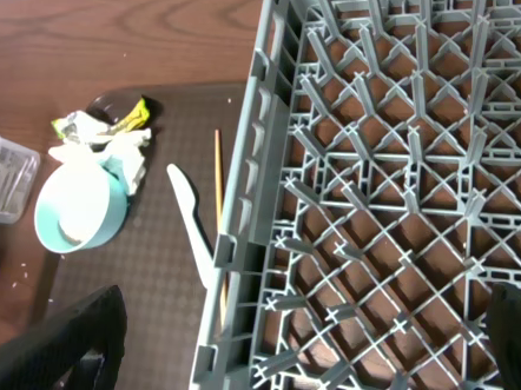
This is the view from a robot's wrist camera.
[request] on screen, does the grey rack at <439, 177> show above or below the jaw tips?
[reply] above
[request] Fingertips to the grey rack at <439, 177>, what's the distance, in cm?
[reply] ~31 centimetres
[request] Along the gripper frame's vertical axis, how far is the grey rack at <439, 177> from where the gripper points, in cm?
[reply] 9 centimetres down
